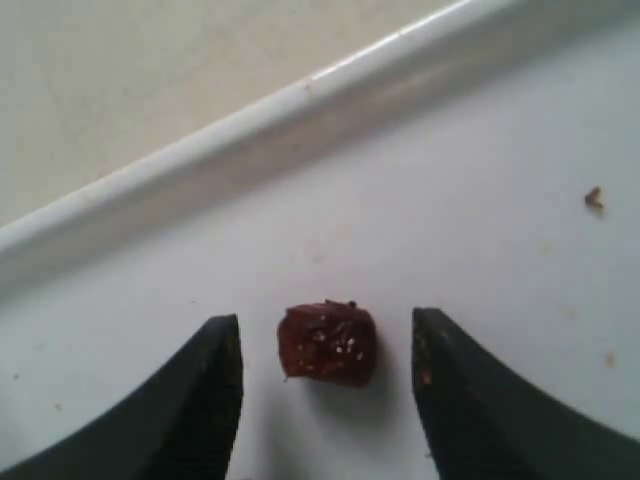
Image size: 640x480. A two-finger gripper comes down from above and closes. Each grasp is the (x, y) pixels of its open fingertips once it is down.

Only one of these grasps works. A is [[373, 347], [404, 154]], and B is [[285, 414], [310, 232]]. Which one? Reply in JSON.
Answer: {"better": "B", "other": "finger_hits_object"}

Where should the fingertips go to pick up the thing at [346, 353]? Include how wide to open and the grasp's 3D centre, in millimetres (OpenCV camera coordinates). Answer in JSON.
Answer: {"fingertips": [[321, 408], [346, 255]], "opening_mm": 41, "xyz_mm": [4, 30, 128]}

